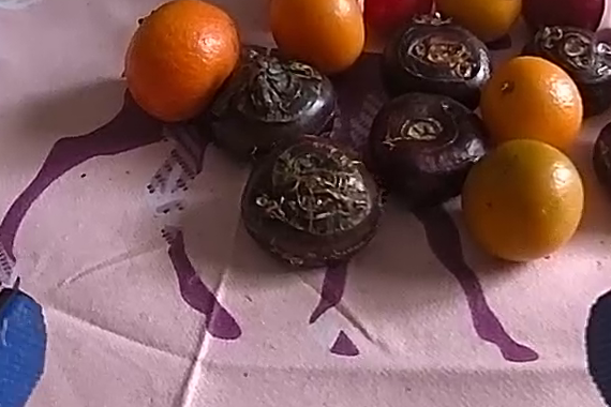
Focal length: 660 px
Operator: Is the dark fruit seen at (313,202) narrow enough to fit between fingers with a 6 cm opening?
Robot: yes
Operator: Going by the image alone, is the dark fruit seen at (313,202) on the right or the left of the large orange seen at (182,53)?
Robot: right
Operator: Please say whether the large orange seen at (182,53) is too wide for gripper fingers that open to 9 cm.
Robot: no
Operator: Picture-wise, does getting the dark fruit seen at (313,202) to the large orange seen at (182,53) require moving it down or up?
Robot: up
